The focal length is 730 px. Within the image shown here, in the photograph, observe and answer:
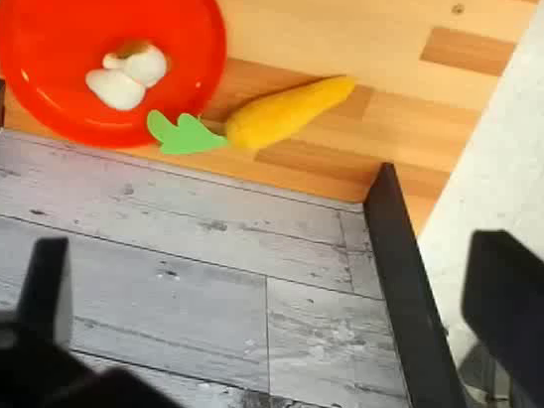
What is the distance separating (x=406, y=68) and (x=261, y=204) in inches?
6.19

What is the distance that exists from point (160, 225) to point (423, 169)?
22.8 cm

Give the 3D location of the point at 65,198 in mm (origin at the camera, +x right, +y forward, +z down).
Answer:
(-164, 561, -4)

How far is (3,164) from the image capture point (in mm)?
572

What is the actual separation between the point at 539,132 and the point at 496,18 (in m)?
0.751

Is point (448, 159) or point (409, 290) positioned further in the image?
point (448, 159)

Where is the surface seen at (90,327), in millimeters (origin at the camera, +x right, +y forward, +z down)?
(-118, 467, 81)

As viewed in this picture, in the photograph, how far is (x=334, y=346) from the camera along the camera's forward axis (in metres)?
0.512

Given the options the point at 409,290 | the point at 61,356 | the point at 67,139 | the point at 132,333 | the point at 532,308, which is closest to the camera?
the point at 61,356

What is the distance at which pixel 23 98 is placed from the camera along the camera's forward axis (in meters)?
0.581

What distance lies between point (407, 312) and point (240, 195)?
17.2 centimetres

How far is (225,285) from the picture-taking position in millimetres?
531

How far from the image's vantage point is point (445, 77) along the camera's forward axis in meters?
0.593

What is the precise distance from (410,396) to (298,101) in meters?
0.230

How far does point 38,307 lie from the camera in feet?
0.384

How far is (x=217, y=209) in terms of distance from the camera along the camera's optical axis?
0.599m

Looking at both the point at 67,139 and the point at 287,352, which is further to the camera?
the point at 67,139

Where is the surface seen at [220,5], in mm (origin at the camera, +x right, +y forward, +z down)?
(-39, 556, -152)

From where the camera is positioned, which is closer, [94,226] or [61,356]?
[61,356]

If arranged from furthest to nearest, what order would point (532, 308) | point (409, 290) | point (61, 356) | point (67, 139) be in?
point (67, 139) > point (409, 290) > point (532, 308) > point (61, 356)

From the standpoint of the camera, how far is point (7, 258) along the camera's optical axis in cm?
49.1

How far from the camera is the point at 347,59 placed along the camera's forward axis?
1.908 ft

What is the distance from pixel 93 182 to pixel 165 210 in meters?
0.065
